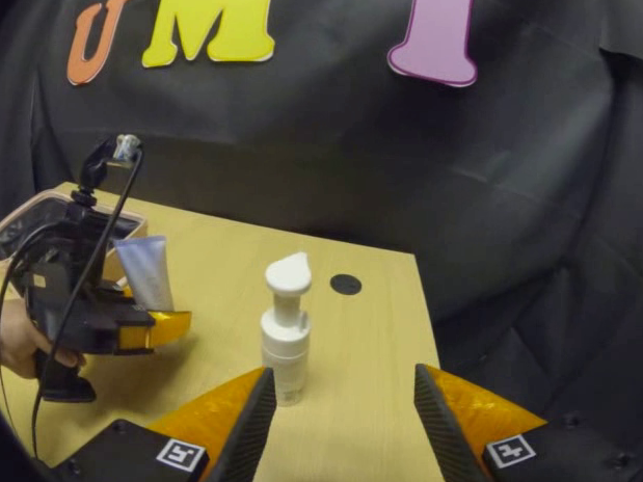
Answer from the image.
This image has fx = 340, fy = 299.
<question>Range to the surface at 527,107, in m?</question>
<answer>approx. 0.575 meters</answer>
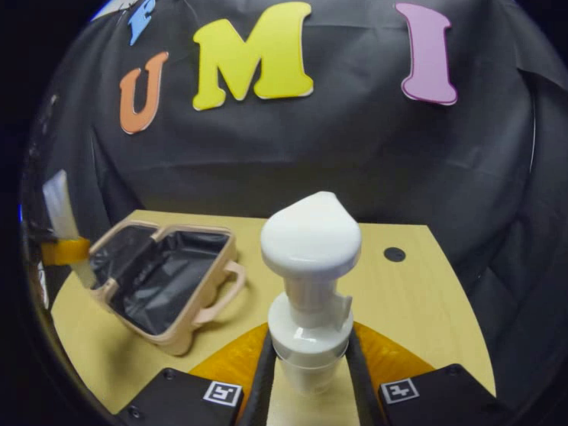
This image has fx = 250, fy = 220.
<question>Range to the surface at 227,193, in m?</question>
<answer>approx. 0.787 meters</answer>
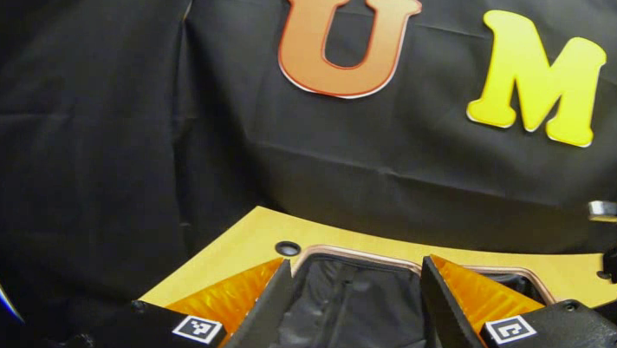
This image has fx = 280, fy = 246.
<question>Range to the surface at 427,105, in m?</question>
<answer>approx. 0.479 meters</answer>
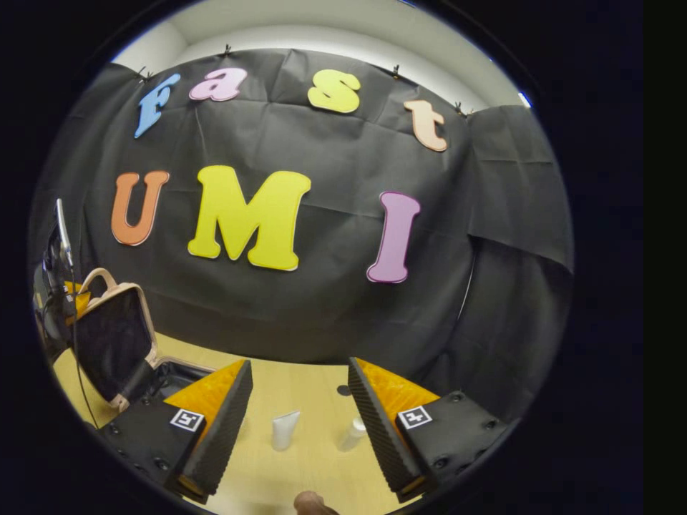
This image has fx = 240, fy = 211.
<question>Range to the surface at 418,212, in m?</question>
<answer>approx. 0.784 meters</answer>
